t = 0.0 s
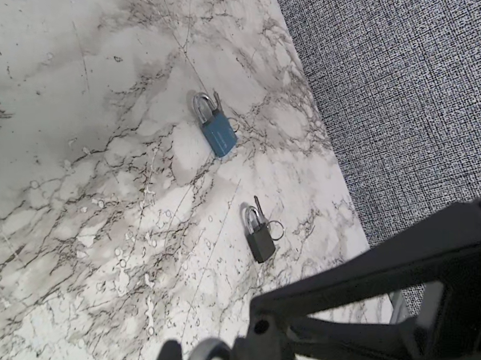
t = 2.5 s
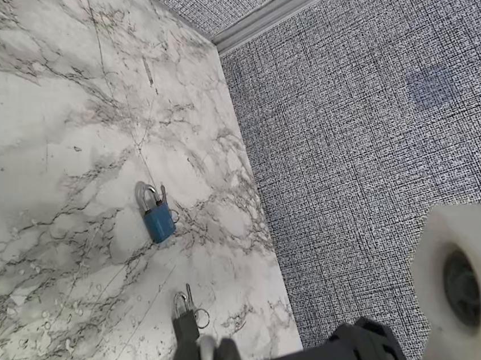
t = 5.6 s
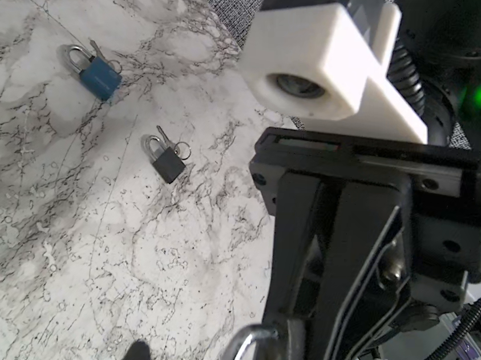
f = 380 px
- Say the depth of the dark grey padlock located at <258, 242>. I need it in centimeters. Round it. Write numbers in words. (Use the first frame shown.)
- thirty-nine centimetres
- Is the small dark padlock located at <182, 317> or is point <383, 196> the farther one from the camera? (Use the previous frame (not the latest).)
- point <383, 196>
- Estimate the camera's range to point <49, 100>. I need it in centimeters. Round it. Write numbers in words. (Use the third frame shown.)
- thirty-three centimetres
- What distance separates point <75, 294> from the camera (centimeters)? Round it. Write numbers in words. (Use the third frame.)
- twenty-nine centimetres
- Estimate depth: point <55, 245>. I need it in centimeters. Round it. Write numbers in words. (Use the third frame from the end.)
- twenty-two centimetres
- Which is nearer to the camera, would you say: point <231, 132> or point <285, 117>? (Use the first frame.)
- point <231, 132>
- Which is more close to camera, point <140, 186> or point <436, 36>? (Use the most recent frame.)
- point <436, 36>
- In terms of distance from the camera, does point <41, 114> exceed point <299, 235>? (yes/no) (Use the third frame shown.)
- yes
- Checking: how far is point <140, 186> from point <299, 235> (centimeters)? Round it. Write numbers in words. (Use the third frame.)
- twenty-five centimetres
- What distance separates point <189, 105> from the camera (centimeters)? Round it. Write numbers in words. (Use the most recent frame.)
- forty-nine centimetres
